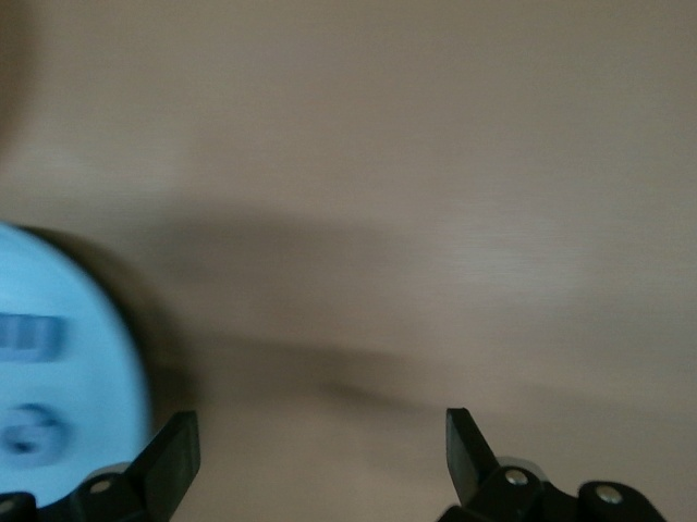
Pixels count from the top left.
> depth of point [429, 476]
That's 221 millimeters.
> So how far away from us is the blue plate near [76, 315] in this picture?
That's 213 millimeters.
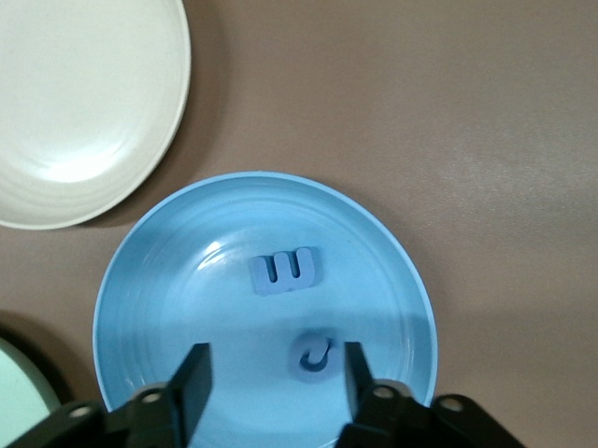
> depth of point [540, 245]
That's 204 millimeters.
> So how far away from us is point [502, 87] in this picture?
That's 204 millimeters.
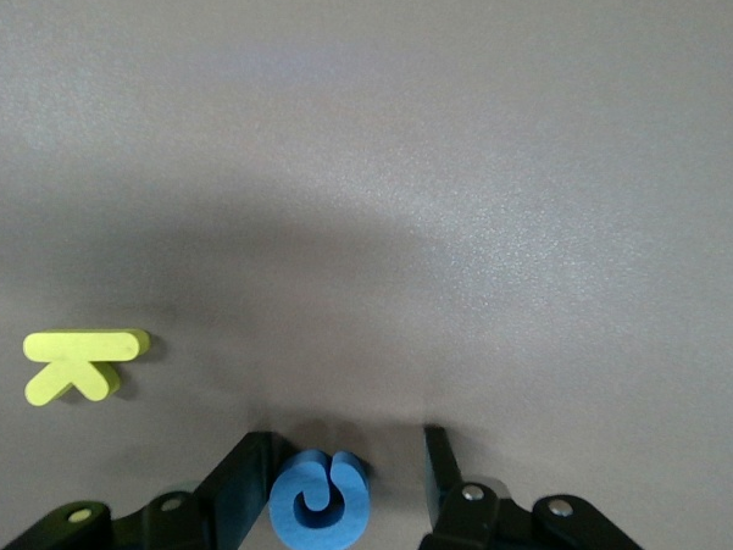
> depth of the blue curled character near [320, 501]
That's 142 millimeters.
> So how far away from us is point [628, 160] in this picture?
That's 145 millimeters.
